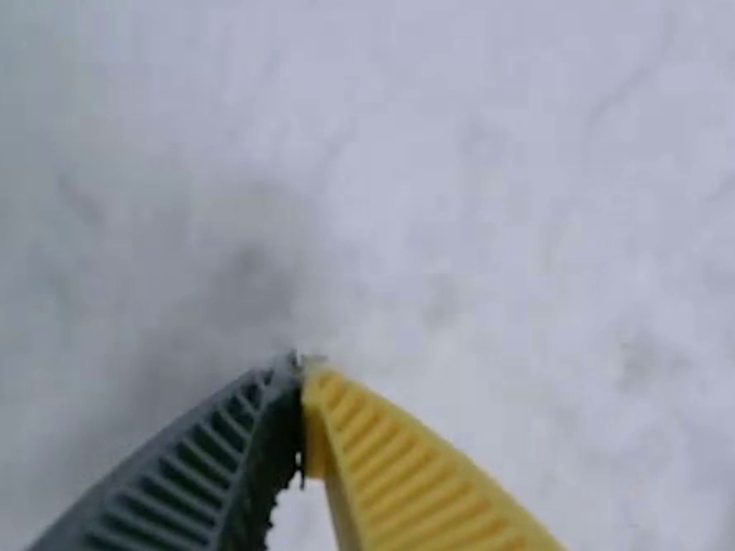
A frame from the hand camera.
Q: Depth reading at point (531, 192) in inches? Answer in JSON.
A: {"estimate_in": 5}
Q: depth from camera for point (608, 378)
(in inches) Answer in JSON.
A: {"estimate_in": 6}
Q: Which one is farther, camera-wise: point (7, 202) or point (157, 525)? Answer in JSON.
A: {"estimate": "point (7, 202)"}
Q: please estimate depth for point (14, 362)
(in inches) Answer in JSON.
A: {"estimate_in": 5}
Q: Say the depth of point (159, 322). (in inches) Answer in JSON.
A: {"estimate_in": 5}
